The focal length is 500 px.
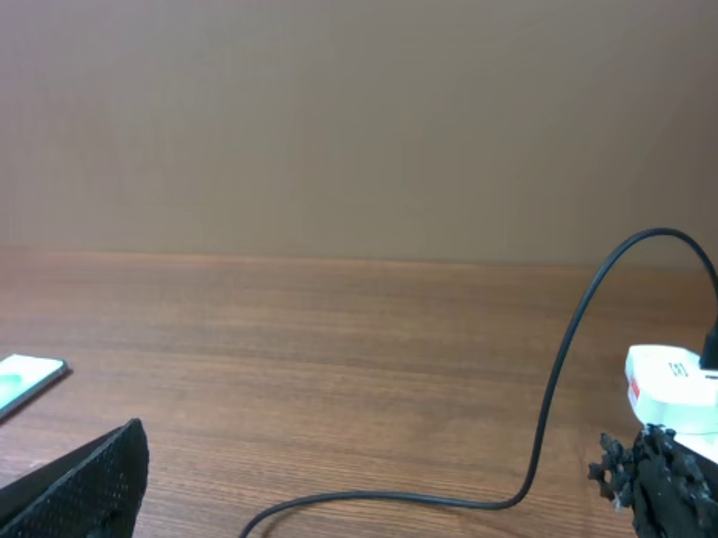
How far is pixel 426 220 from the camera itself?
23.81 inches

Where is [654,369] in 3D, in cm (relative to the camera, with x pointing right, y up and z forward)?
(18.9, -6.4, 30.5)

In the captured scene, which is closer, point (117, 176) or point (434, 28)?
point (434, 28)

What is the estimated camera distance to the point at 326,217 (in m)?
0.634

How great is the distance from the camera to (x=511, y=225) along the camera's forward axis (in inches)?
22.93

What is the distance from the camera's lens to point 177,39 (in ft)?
1.900

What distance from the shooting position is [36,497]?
6.8 centimetres

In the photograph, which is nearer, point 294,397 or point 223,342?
point 294,397

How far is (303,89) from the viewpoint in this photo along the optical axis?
57.0 cm

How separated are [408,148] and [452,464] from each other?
14.33 inches

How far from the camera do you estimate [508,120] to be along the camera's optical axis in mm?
532

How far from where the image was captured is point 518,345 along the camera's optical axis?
1.460 feet

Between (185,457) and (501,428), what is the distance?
0.224 m

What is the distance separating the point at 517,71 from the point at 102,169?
21.22 inches

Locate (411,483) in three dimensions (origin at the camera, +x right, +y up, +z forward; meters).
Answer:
(0.034, -0.137, 0.316)

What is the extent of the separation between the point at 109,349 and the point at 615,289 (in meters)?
0.520

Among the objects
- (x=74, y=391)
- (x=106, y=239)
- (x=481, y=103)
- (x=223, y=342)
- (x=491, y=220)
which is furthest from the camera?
(x=106, y=239)

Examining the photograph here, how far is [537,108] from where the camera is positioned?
52.0cm

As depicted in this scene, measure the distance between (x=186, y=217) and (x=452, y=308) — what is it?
38.5 centimetres

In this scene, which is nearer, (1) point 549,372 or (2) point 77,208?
(1) point 549,372

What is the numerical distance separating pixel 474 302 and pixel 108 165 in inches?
19.97

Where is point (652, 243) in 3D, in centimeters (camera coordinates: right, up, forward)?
(34.1, 2.9, 55.6)

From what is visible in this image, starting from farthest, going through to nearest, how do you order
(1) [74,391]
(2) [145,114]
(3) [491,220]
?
1. (2) [145,114]
2. (3) [491,220]
3. (1) [74,391]
